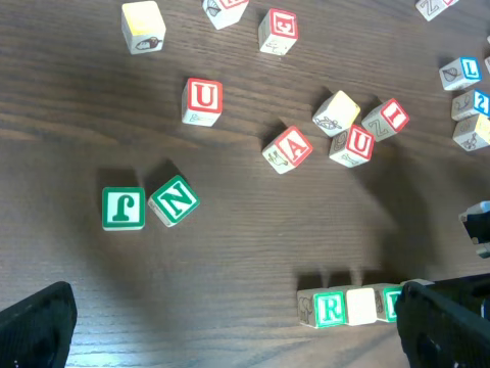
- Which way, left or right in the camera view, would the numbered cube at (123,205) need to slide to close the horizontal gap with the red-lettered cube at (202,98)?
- Right.
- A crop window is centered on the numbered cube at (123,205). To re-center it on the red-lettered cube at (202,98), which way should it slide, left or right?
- Right.
